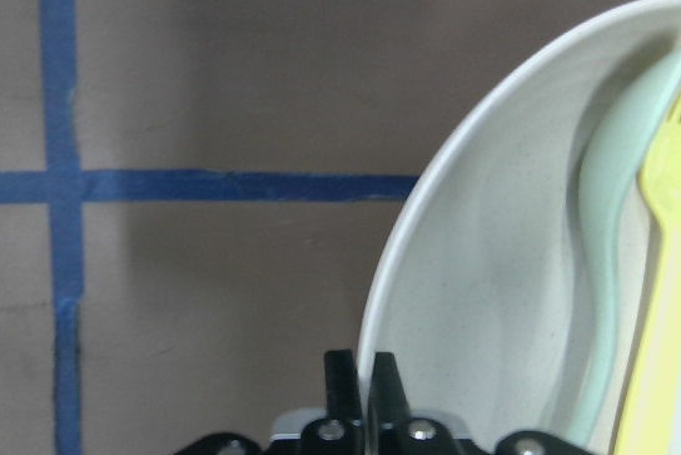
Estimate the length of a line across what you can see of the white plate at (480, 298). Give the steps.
Actual span: about 11.9 cm
Opposite edges: (448, 410), (592, 19)
Span in the image = sqrt((592 - 448)^2 + (410 - 19)^2) = 417 px
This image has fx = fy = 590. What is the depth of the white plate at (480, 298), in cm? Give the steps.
Distance from the camera = focal length * actual span / span in the image = 590 * 11.9 / 417 = 16.8 cm
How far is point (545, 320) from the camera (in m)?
0.194
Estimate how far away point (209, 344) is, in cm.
20.8
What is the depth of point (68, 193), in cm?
18.3
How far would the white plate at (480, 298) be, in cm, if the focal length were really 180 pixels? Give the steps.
Distance from the camera = focal length * actual span / span in the image = 180 * 11.9 / 417 = 5.1 cm
